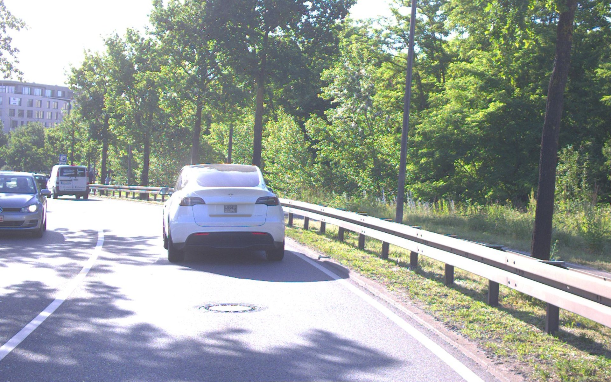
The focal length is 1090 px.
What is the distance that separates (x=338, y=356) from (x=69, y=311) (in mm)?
3950

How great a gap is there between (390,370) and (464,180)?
34.8 meters

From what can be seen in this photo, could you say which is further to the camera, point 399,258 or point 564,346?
point 399,258

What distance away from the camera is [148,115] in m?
59.9

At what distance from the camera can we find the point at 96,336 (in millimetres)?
9971

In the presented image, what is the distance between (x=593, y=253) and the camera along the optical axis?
2060 centimetres

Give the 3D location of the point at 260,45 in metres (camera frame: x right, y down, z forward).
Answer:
(-1.38, -4.55, 35.16)

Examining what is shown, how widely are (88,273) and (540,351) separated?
8776 mm

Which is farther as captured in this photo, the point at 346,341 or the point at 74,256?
the point at 74,256

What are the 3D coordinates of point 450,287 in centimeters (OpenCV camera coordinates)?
(182, 124, 1348)

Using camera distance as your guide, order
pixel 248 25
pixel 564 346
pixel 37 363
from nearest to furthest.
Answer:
pixel 37 363 → pixel 564 346 → pixel 248 25

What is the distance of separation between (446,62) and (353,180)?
1008 centimetres

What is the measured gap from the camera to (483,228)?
93.1 ft

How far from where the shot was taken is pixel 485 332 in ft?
32.5

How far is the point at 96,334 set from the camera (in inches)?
399

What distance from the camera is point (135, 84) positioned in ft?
191

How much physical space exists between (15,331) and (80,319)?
896mm

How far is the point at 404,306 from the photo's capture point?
39.7 ft

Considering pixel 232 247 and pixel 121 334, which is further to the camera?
pixel 232 247

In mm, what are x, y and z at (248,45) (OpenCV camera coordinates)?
(-1760, -4450, 34551)

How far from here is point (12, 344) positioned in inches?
375

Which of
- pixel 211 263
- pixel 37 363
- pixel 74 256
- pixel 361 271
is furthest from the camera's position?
pixel 74 256

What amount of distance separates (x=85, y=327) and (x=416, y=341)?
10.5ft
